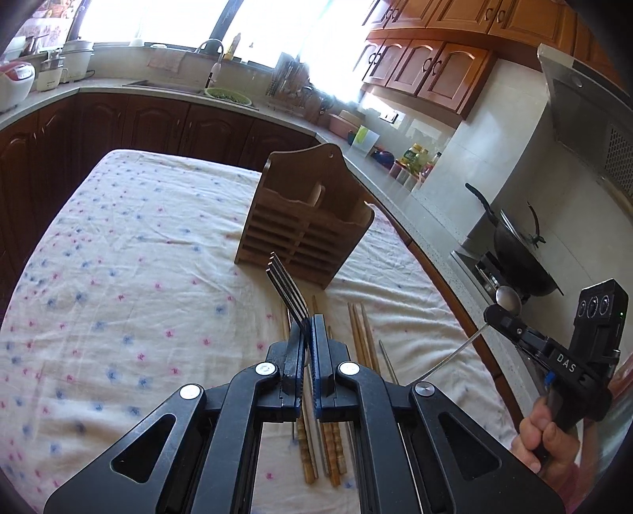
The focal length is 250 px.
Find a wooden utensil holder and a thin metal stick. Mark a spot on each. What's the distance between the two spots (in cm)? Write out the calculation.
Wooden utensil holder: pixel (304, 221), depth ~ 28.8 cm
Thin metal stick: pixel (388, 362), depth ~ 29.8 cm
Difference in the image plane ~ 21.8 cm
Depth difference = 29.8 - 28.8 = 1.0 cm
Distance = sqrt(difference in the image plane**2 + depth difference**2) = sqrt(21.8**2 + 1.0**2) = 21.8 cm
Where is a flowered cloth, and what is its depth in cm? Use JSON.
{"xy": [118, 276], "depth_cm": 21.6}
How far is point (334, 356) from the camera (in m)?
0.099
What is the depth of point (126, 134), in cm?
89.7
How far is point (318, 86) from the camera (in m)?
1.480
